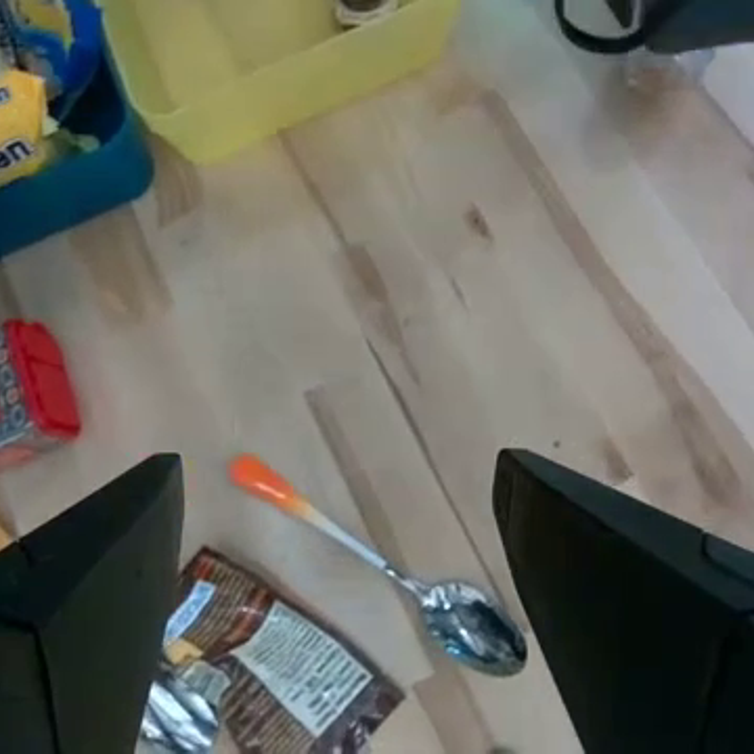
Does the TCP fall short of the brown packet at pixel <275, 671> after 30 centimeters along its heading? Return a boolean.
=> False
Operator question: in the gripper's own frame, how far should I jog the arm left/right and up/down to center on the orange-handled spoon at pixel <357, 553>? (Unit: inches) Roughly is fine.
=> Right by 1 inch and down by 6 inches
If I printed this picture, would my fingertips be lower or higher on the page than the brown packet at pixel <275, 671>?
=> Higher
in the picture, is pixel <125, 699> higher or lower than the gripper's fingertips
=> Lower
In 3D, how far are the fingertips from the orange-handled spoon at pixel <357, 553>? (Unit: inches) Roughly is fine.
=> 10 inches
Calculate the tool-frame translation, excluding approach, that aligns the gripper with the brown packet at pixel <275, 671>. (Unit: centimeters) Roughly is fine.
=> Left by 2 centimeters, then down by 20 centimeters
